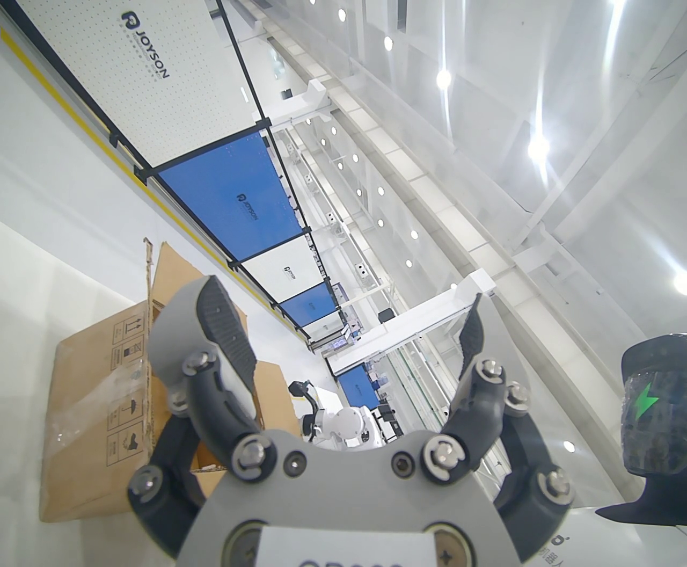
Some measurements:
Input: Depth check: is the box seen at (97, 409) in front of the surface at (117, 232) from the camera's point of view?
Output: Yes.
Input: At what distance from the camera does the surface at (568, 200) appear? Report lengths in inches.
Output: 202.9 inches.
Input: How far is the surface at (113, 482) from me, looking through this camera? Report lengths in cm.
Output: 24.4 centimetres.
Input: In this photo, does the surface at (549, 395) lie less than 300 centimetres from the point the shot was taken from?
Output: No.
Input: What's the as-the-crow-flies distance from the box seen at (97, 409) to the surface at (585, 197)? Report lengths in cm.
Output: 692.5 centimetres.
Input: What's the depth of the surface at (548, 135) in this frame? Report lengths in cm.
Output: 466.5 centimetres.
